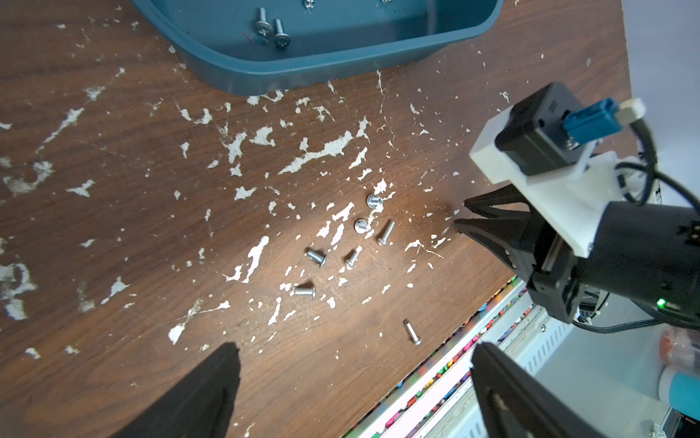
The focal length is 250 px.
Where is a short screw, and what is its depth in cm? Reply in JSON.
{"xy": [409, 327], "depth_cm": 24.1}
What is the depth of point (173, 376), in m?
0.162
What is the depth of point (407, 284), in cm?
24.1
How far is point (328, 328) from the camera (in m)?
0.208
